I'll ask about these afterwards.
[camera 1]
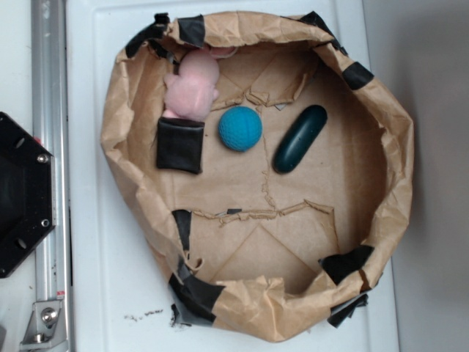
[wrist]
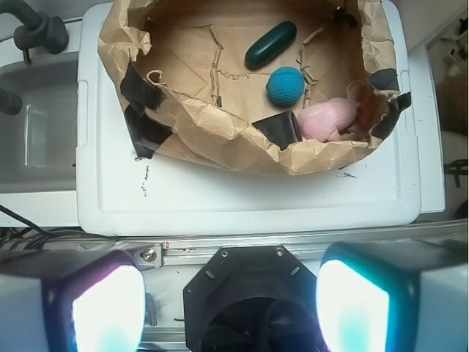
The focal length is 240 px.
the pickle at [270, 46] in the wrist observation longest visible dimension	7.4 cm.
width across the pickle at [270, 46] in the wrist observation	2.7 cm.
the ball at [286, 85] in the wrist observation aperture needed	4.1 cm.
